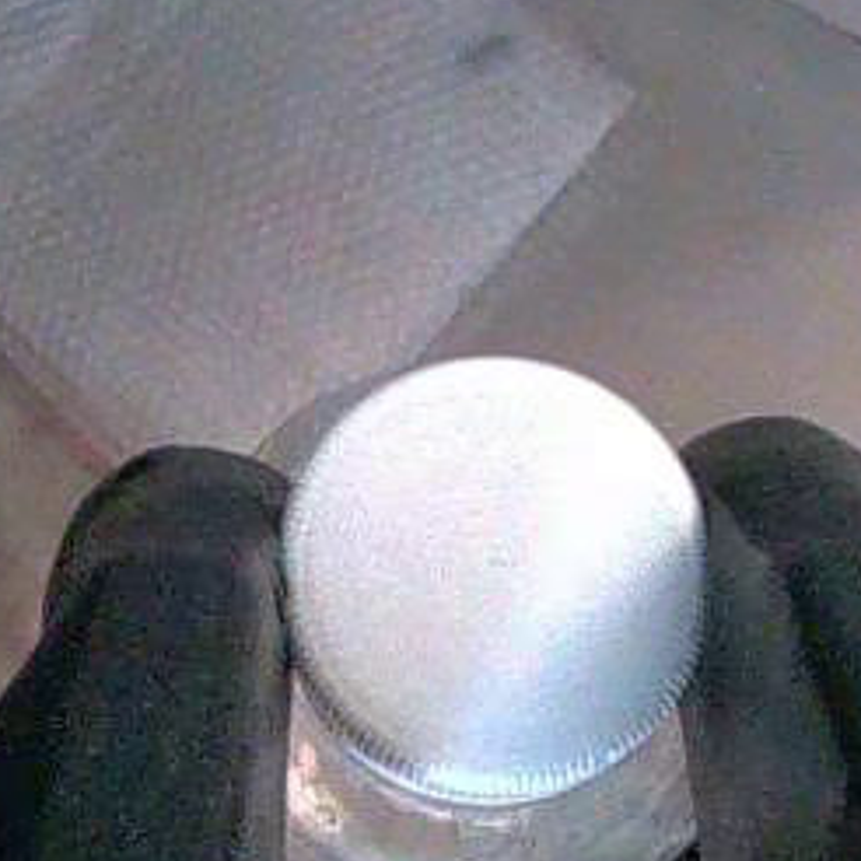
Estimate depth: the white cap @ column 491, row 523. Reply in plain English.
8.8 cm from the camera.
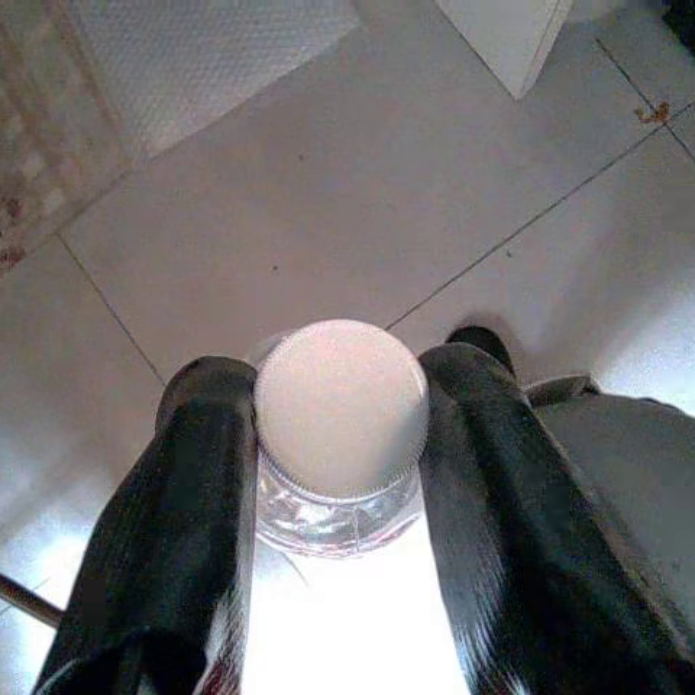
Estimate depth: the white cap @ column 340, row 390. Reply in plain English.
8.9 cm from the camera.
